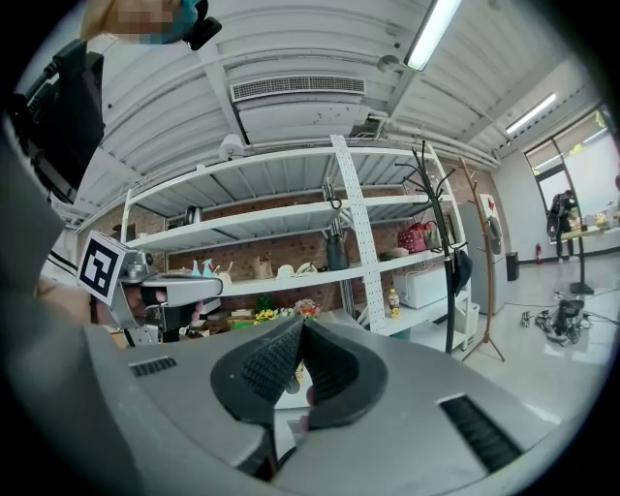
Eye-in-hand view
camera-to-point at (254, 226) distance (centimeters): 104.7
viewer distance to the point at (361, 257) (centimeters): 82.0
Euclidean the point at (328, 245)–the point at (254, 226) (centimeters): 56.6
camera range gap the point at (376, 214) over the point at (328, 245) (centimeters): 38.5
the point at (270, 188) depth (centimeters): 132.7
